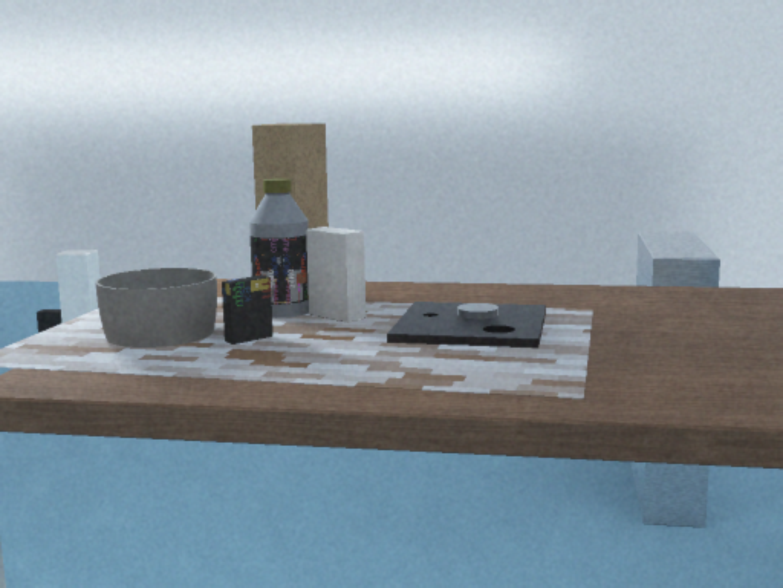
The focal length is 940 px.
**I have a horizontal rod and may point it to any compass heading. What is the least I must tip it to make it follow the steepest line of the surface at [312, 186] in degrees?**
90

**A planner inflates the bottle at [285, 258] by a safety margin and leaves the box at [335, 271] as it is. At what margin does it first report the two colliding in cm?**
0.5

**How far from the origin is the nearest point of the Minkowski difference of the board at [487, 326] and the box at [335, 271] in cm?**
4.3

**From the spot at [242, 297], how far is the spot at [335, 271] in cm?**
12.0

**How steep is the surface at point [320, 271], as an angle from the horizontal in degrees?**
90

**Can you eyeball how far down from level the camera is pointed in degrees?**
12

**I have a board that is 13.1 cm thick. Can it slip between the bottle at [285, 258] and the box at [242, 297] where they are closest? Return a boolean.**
False

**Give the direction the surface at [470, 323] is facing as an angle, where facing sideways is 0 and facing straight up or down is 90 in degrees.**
88

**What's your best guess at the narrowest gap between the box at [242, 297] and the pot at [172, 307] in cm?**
2.2

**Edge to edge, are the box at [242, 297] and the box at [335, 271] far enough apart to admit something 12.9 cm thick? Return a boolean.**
False

